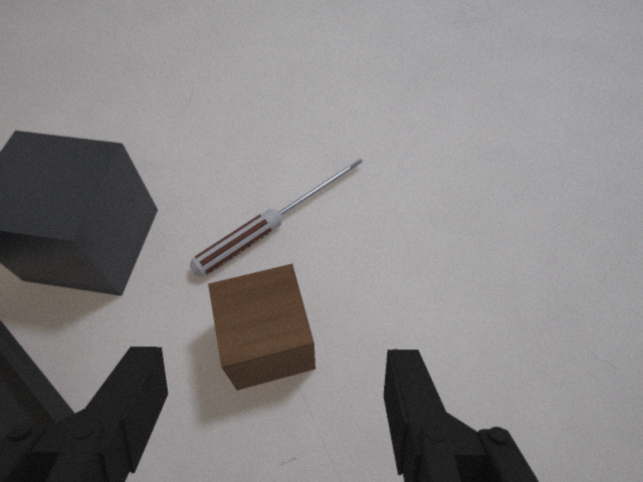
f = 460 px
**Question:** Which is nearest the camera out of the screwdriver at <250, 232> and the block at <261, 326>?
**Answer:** the block

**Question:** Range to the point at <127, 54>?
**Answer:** approx. 35.3 cm

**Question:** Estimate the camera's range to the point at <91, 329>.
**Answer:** approx. 23.9 cm

